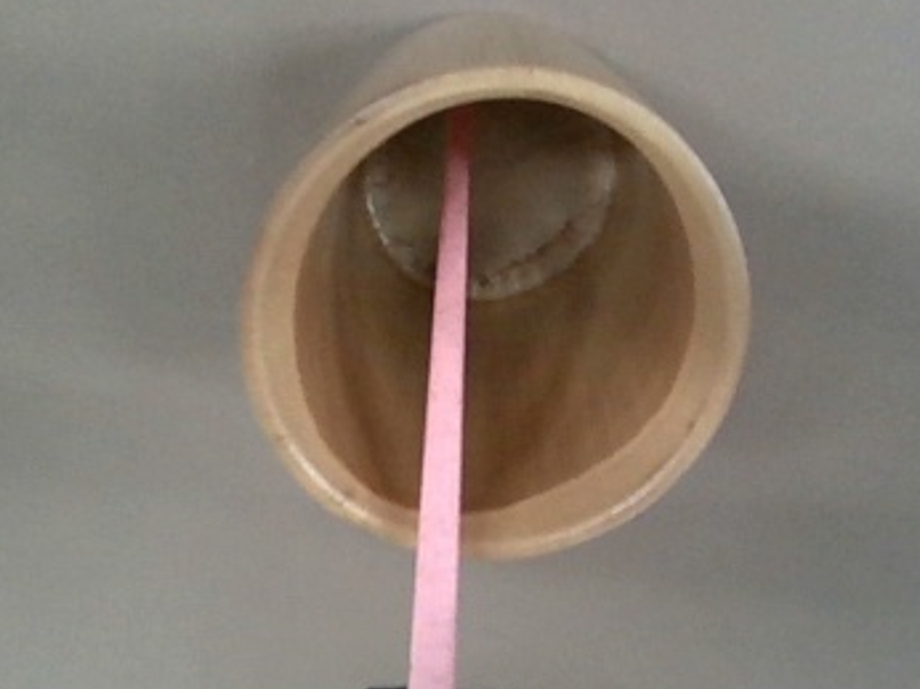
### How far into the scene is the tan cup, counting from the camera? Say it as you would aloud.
two hundred twenty-five millimetres

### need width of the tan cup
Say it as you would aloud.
seventy-six millimetres

